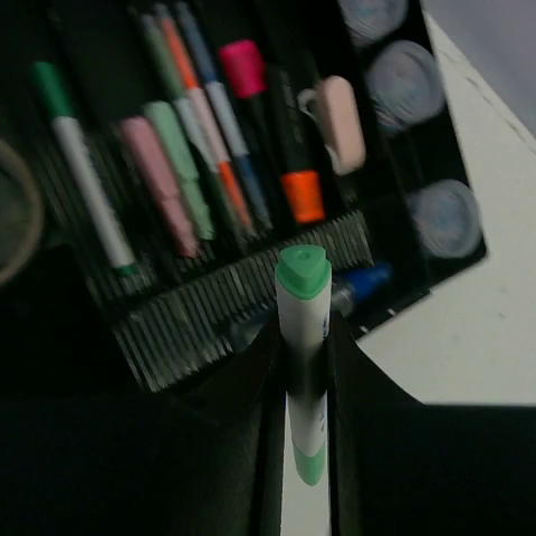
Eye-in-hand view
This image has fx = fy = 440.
Input: If you index the photo as a matrix with rows counted from the top, does the pink cap @ column 241, row 60 sit in a later row than the blue cap @ column 365, row 279?
Output: no
Input: If a cursor that belongs on the blue cap @ column 365, row 279 sat on the pink cap @ column 241, row 60 instead, which way would it be off, left or right?
Output: left
Input: Which piece, left or right, would the pink cap @ column 241, row 60 land in if the picture were sliced top to bottom at a point between the pink cap @ column 241, row 60 and the blue cap @ column 365, row 279?
Output: left
Input: Measuring distance in pixels from the image's bottom edge, which of the blue cap @ column 365, row 279 or the pink cap @ column 241, row 60 is farther?
Output: the pink cap
